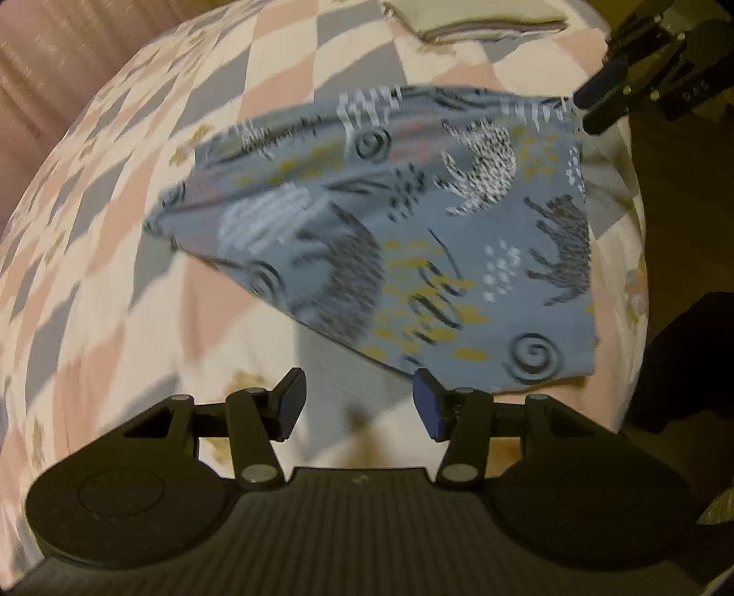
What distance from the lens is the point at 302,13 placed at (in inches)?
20.74

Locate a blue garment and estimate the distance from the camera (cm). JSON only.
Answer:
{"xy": [412, 220], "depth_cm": 23.5}

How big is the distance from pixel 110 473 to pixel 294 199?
0.241 m

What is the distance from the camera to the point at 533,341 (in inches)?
6.84

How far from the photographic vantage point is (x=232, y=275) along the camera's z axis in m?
0.250

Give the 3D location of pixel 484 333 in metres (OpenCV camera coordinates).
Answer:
(0.070, 0.023, 0.185)

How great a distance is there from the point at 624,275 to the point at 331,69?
0.419 meters

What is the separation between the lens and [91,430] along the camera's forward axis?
0.820 feet

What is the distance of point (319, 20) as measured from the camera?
49.4 centimetres

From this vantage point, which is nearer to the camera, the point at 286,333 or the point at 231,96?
the point at 286,333

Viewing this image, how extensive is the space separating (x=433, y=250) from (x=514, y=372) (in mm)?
95

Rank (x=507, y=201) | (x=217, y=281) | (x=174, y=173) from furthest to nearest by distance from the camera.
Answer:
(x=174, y=173), (x=217, y=281), (x=507, y=201)

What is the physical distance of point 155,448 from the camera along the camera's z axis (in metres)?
0.059

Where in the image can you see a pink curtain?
[41, 69]

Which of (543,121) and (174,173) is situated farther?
(174,173)

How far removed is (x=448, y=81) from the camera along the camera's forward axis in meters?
0.307

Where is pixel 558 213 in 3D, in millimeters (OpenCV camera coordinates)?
(138, -56, 206)

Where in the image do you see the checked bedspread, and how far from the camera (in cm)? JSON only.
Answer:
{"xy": [115, 220], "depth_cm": 40.5}

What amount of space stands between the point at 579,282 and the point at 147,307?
37.6 centimetres

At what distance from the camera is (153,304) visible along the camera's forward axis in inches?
11.73
